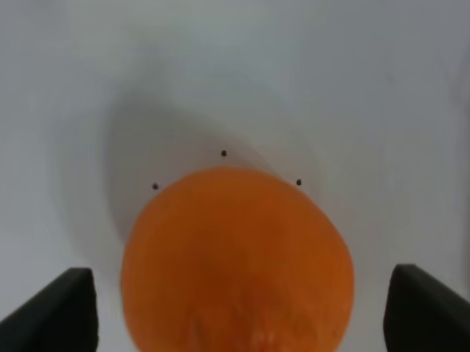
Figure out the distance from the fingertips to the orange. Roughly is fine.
2 cm
